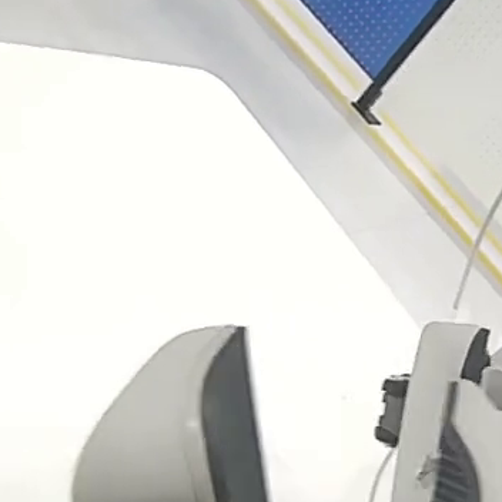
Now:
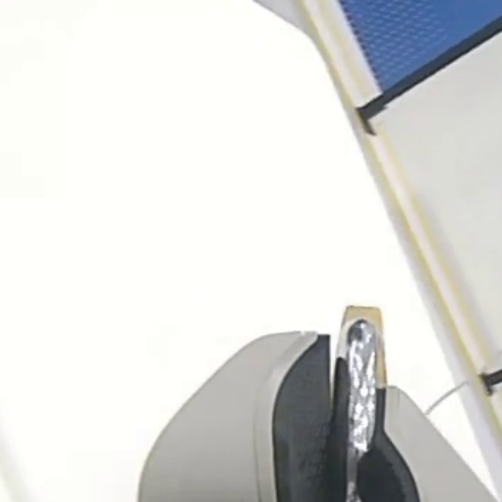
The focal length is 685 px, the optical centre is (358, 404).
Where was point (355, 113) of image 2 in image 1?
[351, 109]
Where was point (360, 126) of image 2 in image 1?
[359, 120]
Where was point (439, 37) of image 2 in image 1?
[415, 4]
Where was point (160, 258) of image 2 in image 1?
[5, 407]
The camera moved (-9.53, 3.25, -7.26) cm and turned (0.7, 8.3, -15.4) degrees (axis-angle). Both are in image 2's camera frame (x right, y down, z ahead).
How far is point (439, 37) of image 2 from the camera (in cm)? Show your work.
Same point in image 1: (415, 4)
Lens distortion: too large to triangulate
Depth ≈ 301.2 cm
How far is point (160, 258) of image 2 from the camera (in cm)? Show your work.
Same point in image 1: (5, 407)
Lens distortion: too large to triangulate
Depth ≈ 35.5 cm
